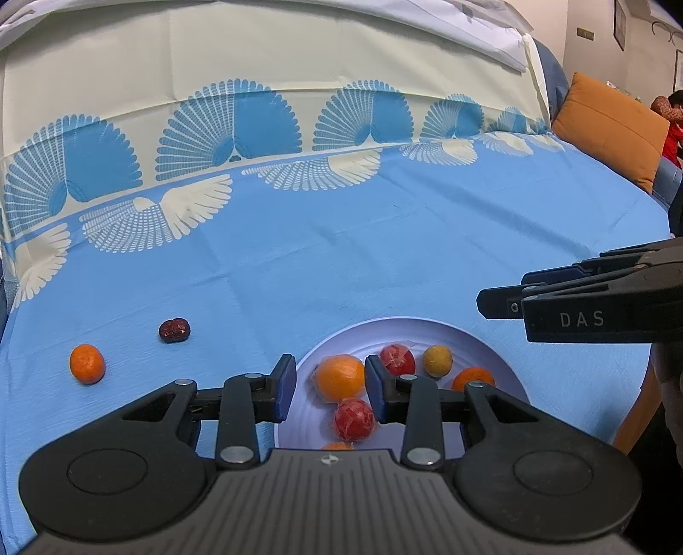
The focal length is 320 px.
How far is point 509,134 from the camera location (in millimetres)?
825

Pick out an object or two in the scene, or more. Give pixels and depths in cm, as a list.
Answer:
- blue tablecloth (384,255): 37.8 cm
- plate (491,359): 24.4 cm
- small orange mandarin (87,363): 22.1 cm
- dark wrinkled date (173,330): 27.6 cm

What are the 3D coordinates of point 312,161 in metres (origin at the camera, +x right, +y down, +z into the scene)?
(-0.036, -0.229, 0.559)

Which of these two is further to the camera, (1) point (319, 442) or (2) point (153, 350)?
(2) point (153, 350)

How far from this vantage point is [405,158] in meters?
0.582

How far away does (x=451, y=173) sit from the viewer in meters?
0.563

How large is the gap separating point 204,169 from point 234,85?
0.156 meters

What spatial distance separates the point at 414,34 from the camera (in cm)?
55.4

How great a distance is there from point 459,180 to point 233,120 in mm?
420

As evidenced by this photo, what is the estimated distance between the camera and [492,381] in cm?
22.2

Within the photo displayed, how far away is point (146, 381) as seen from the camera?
0.246m

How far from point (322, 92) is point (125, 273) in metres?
0.471

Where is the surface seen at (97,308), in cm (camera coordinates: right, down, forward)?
(-27.9, 2.8, 30.3)

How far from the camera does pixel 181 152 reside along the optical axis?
1.489ft

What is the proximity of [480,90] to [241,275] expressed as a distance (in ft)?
2.790

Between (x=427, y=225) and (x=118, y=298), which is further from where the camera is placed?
(x=427, y=225)

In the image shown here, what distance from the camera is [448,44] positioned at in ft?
1.993

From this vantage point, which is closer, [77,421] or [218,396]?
[218,396]
